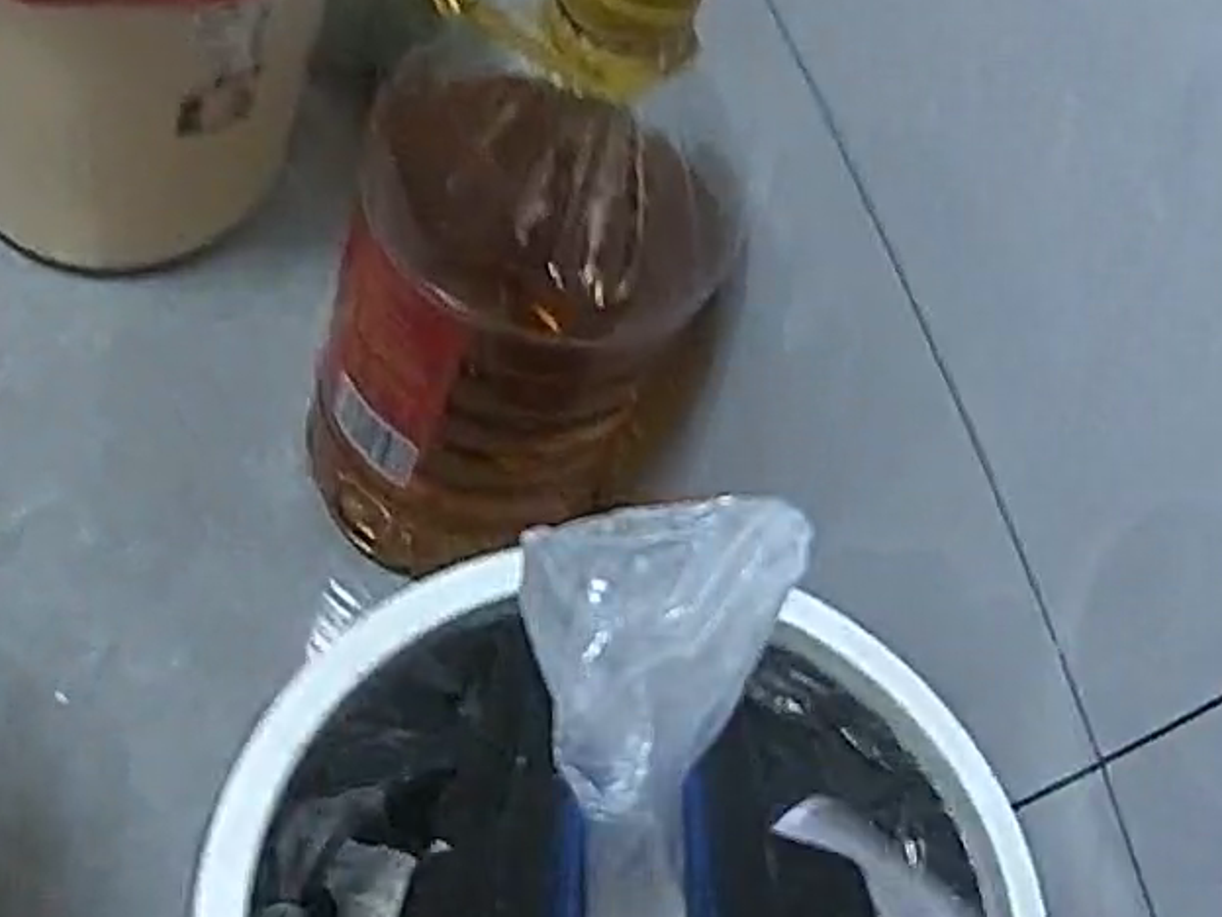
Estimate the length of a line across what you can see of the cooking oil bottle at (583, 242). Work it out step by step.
Actual size ≈ 15.2 cm
Edge pixels: (358, 195), (726, 272)
Size in the image = sqrt((726 - 358)^2 + (272 - 195)^2) = 376 px
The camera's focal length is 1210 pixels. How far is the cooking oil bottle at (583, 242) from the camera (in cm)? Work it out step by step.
Depth = focal length * actual size / size in the image = 1210 * 15.2 / 376 = 48.9 cm
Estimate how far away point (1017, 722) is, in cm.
36.7
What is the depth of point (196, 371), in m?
0.64
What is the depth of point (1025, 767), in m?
0.36
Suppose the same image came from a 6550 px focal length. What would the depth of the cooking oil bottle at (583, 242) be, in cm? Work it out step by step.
Depth = focal length * actual size / size in the image = 6550 * 15.2 / 376 = 264.8 cm
